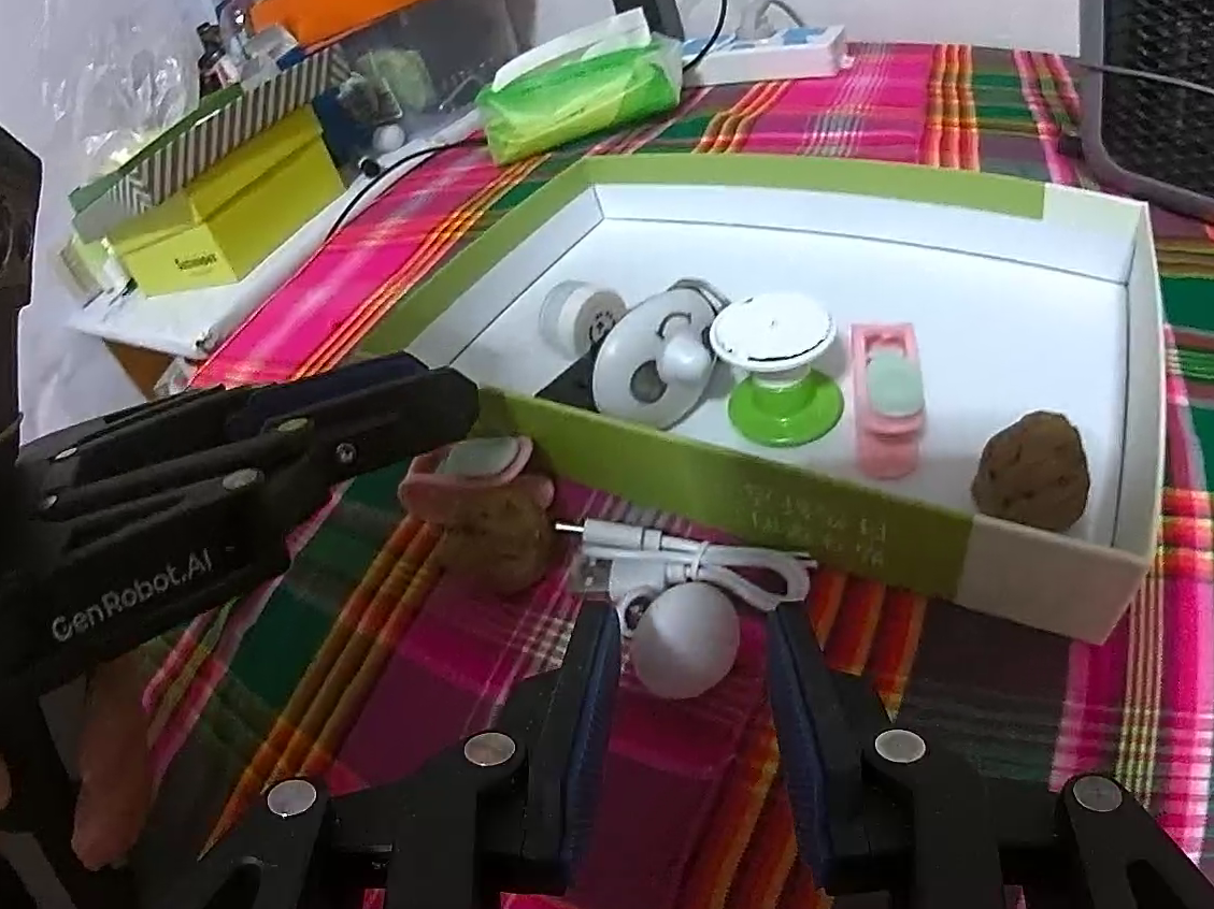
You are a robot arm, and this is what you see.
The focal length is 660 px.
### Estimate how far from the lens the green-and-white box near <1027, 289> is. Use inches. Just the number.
8.1

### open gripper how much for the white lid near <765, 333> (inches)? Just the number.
1.3

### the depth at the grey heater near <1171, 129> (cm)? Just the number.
19.8

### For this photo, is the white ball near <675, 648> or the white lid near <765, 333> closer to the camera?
white ball

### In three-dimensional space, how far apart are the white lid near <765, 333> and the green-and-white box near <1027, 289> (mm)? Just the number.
110

